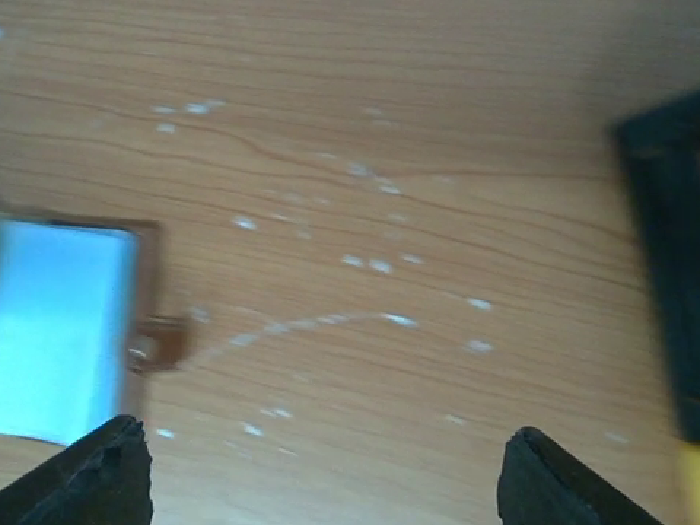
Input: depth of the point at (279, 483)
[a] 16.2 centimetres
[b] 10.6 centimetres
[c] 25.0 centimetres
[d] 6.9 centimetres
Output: [c] 25.0 centimetres
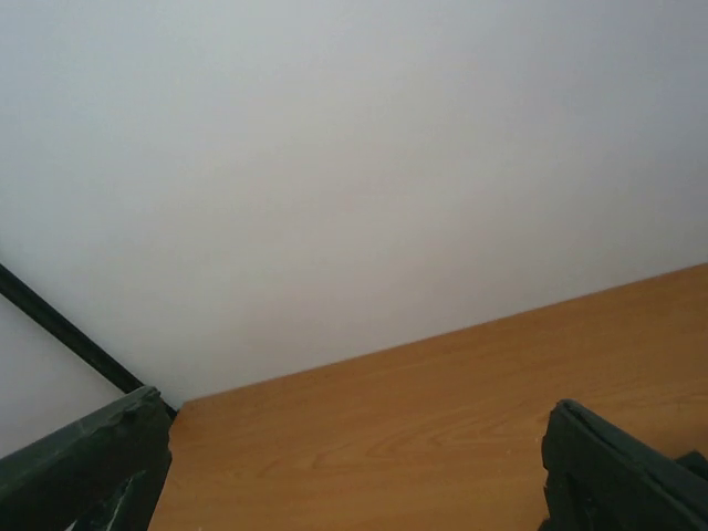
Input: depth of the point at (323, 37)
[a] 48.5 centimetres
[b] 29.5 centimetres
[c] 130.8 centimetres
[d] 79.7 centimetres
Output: [a] 48.5 centimetres
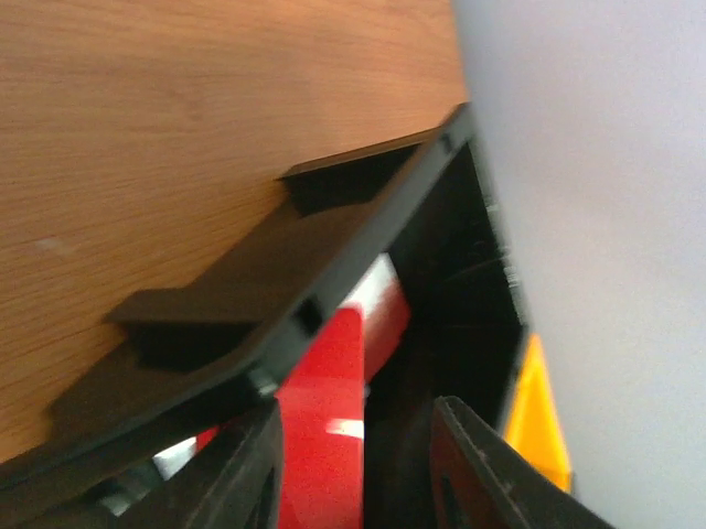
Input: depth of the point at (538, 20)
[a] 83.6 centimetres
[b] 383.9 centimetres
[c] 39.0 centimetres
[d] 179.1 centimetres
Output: [c] 39.0 centimetres
